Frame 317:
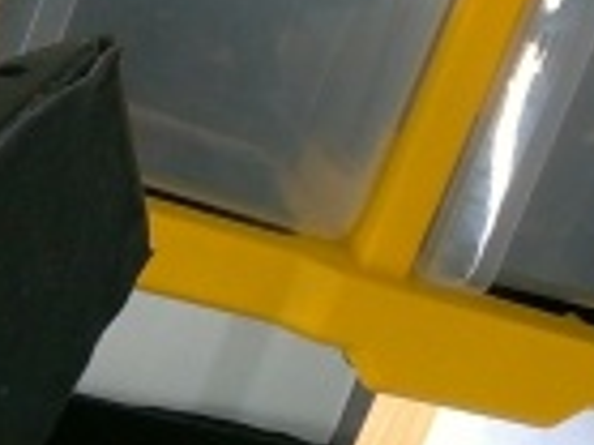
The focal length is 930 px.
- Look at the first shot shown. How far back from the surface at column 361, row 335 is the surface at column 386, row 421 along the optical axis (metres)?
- Estimated 0.274 metres.
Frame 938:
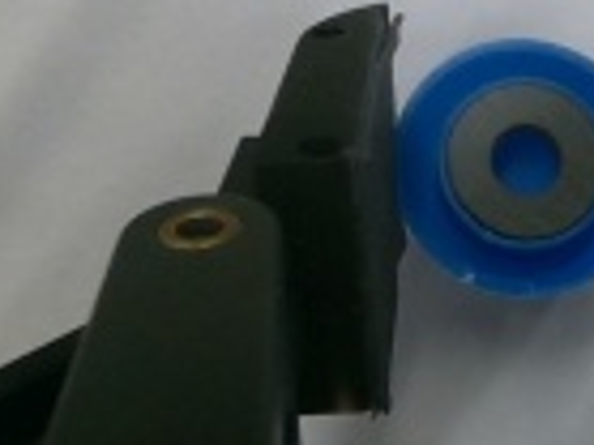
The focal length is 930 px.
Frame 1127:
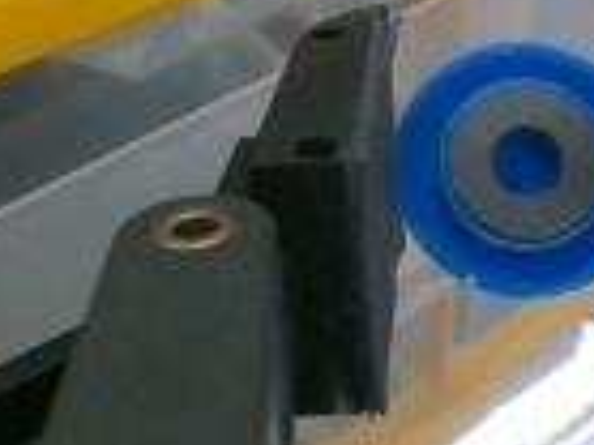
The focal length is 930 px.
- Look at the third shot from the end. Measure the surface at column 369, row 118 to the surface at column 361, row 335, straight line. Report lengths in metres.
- roughly 0.046 metres
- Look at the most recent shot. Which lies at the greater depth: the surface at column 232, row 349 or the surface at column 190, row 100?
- The surface at column 190, row 100 is the farther one.
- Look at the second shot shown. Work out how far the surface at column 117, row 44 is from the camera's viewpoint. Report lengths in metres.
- 0.131 metres from the camera.
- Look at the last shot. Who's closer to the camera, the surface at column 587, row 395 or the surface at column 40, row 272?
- Should be the surface at column 40, row 272.
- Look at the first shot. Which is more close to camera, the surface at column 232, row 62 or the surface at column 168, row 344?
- The surface at column 232, row 62, by the look of it.
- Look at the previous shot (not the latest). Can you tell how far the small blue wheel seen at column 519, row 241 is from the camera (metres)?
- I'd say 0.094 metres.
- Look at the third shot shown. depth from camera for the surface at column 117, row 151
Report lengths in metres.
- 0.148 metres from the camera.
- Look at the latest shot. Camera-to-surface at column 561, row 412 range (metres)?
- 0.310 metres from the camera.
